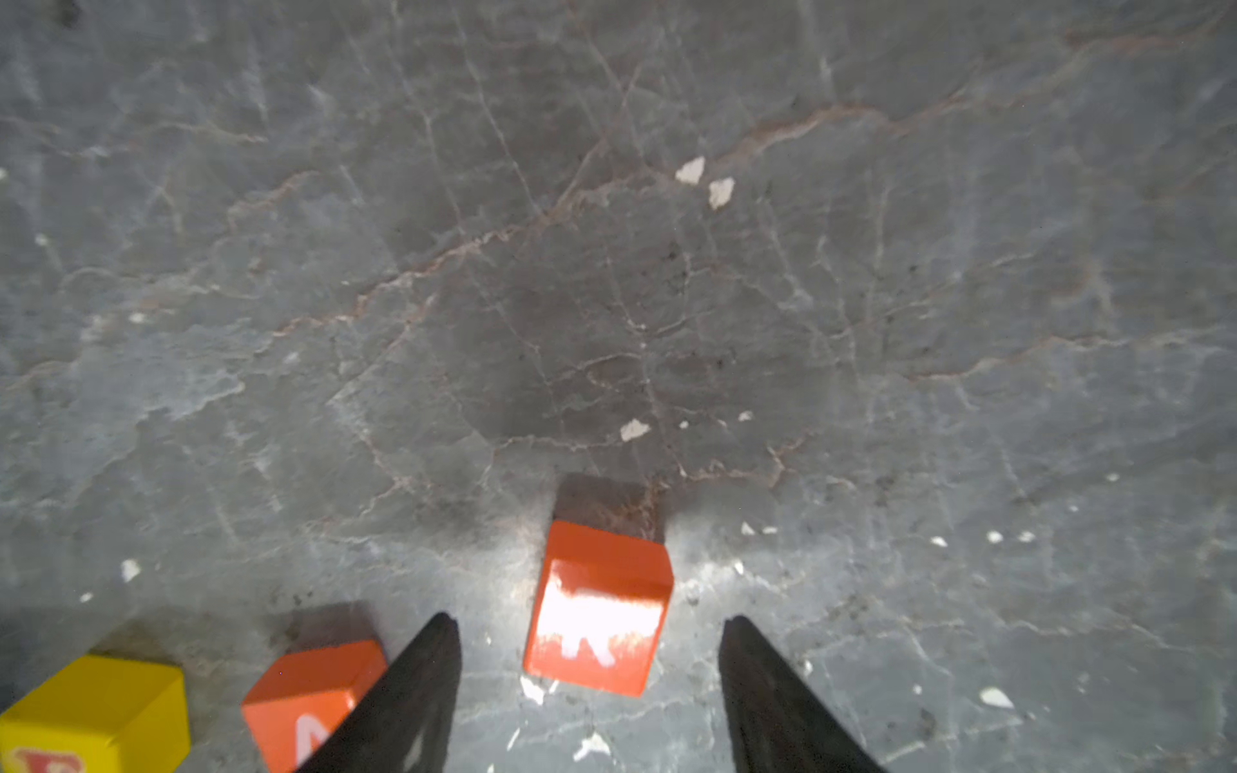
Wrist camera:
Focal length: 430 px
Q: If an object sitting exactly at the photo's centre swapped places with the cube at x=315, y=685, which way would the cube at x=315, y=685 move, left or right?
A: right
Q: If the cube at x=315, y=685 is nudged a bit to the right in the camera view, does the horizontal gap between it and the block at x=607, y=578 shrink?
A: yes
